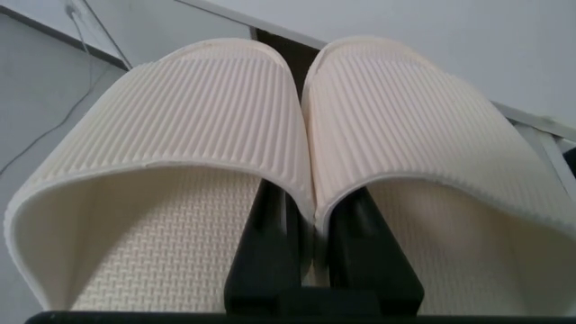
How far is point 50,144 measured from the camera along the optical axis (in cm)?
110.2

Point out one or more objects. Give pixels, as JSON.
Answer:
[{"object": "cream slippers", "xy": [225, 117]}]
